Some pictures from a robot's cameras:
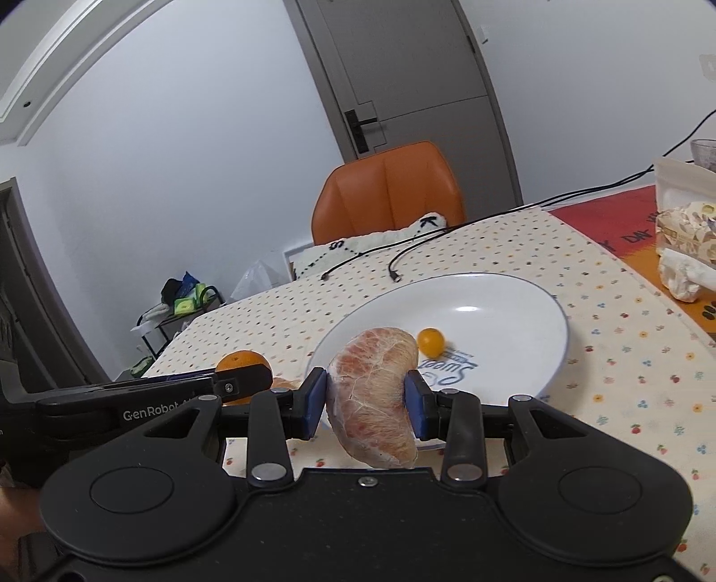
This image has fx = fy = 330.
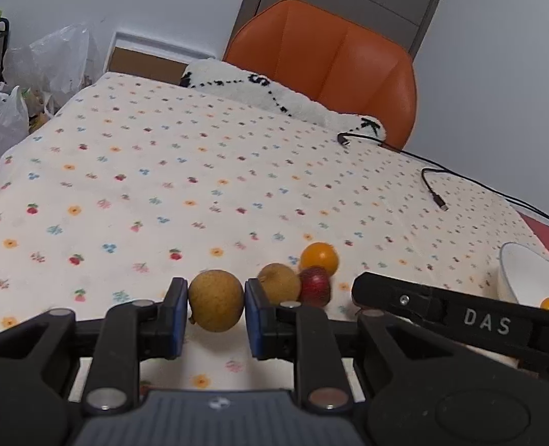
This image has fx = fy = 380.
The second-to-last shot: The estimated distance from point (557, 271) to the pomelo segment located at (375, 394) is 0.308 metres.
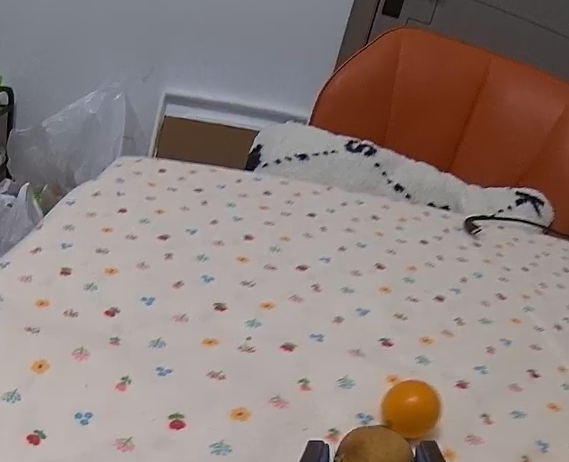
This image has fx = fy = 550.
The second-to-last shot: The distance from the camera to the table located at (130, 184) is 0.250 metres.
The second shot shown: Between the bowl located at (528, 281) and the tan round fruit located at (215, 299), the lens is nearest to the tan round fruit.
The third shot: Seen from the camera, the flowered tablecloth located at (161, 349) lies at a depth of 0.241 metres.
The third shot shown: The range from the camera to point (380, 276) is 0.348 metres.
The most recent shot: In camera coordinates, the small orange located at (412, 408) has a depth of 0.208 metres.
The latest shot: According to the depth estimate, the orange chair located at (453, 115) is 0.899 metres from the camera.
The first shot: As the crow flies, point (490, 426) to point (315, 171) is 1.774 metres.
